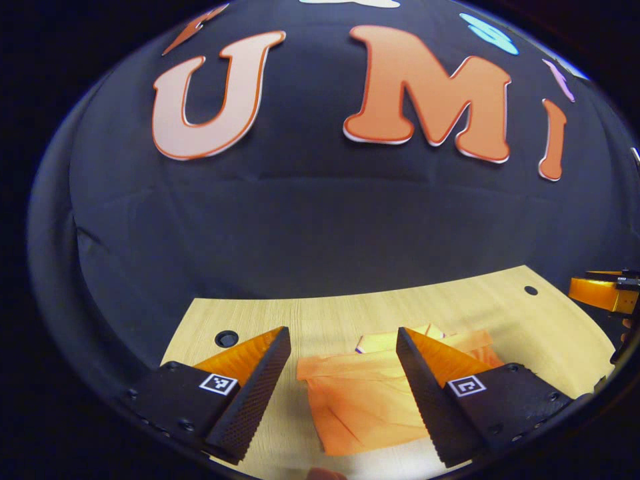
How much is the distance from point column 471, row 199 to point column 313, row 139? Report lengths in inches. Answer: 14.4
Is point column 471, row 199 nearer the camera than point column 254, row 375, or is it the reverse? Answer: point column 254, row 375
Work out how far point column 513, row 226 is from point column 209, row 114. Report lengths in inches. Answer: 30.2
Guess how far point column 419, row 367 is from the lens. Report lengths in inches. Answer: 3.3
Say whether point column 209, row 114 is located less than 6 in from the camera that shot this. (yes/no) Answer: No
